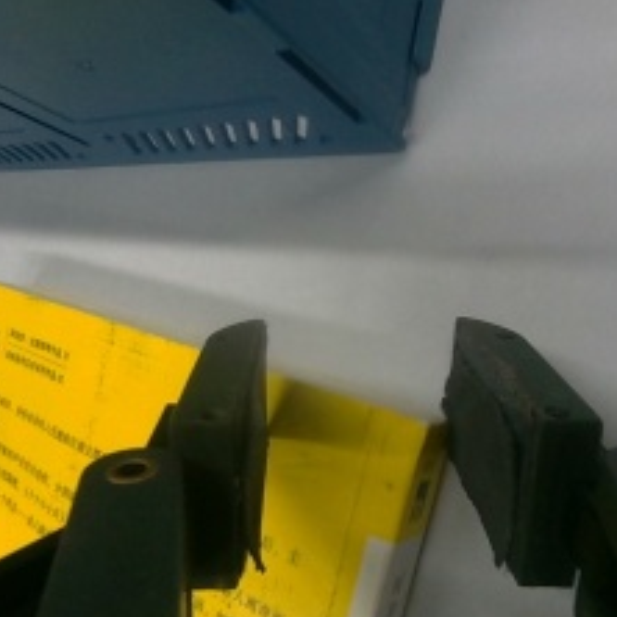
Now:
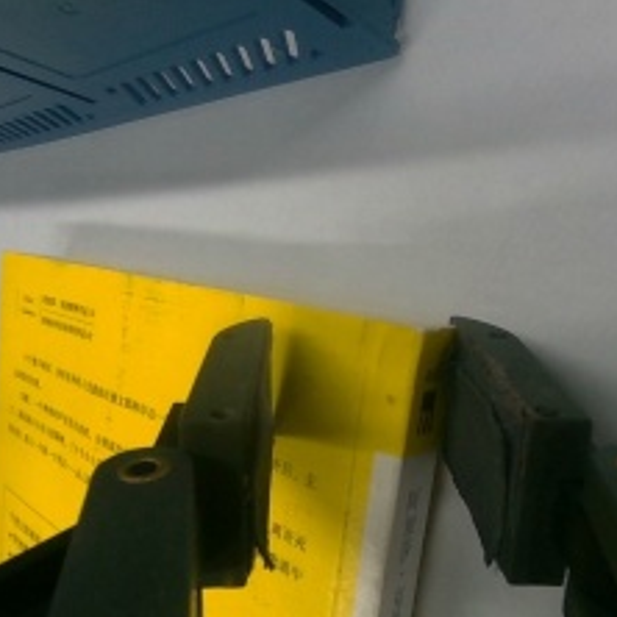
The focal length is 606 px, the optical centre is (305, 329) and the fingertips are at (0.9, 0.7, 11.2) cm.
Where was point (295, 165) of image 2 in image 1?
[290, 238]
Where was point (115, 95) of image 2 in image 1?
[112, 142]
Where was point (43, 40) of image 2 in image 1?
[50, 86]
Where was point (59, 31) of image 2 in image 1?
[70, 82]
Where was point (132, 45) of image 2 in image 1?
[141, 104]
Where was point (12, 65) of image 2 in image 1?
[12, 101]
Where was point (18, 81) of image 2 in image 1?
[13, 116]
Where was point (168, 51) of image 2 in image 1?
[177, 114]
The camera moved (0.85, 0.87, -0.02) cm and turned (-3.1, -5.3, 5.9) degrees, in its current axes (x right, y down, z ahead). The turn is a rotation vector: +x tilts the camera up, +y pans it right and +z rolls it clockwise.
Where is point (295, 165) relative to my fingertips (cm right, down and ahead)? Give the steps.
In image 1: (290, 238)
Lens distortion: small
Corrected for the turn = (290, 238) rotated by (3.1, 5.3, -5.9) degrees = (335, 203)
Parallax in x = 335 - 295 = 40 px
Pixels from centre = 335 - 305 = 30 px
Depth = (focal length × move right - pixels from centre × move ahead) / parallax = (606 × 0.85 - 30 × (-0.02)) / 40 = (515.1 - (-0.6)) / 40 = 515.7 / 40 = 12.9 cm
Right of the camera = (x - centre x) × depth / focal length = (295 - 305) × 12.9 / 606 = -0.2 cm
Down from the camera = (y - centre y) × depth / focal length = (165 - 329) × 12.9 / 606 = -3.5 cm
From the fingertips = (right, down, depth) - fingertips = (-0.2, -3.5, 12.9) - (0.9, 0.7, 11.2) = (-1.1, -4.2, 1.7) cm
Would closing now pinch that exact spot? no
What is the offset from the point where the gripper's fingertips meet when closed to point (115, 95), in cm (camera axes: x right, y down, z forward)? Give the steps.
In image 1: (112, 142)
Lens distortion: small
Corrected for the turn = (112, 142) rotated by (3.1, 5.3, -5.9) degrees = (150, 129)
Parallax in x = 150 - 115 = 35 px
Pixels from centre = 150 - 305 = -155 px
Depth = (focal length × move right - pixels from centre × move ahead) / parallax = (606 × 0.85 - (-155) × (-0.02)) / 35 = (515.1 - 3.1) / 35 = 512 / 35 = 14.6 cm
Right of the camera = (x - centre x) × depth / focal length = (115 - 305) × 14.6 / 606 = -4.6 cm
Down from the camera = (y - centre y) × depth / focal length = (95 - 329) × 14.6 / 606 = -5.6 cm
From the fingertips = (right, down, depth) - fingertips = (-4.6, -5.6, 14.6) - (0.9, 0.7, 11.2) = (-5.5, -6.3, 3.4) cm
Would closing now pinch that exact spot? no
